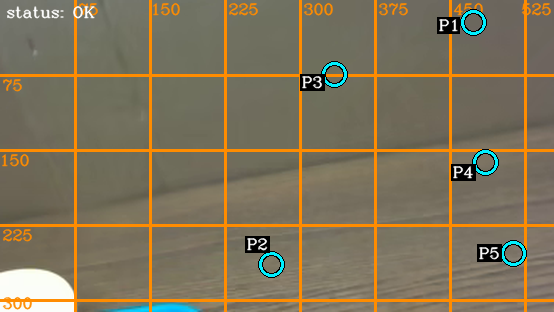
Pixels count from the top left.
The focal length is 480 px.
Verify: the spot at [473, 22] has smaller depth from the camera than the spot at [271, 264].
Nope.
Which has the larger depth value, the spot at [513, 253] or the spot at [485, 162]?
The spot at [485, 162].
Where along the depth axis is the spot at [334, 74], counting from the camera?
About 23 inches.
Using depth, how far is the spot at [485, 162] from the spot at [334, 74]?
About 8 inches.
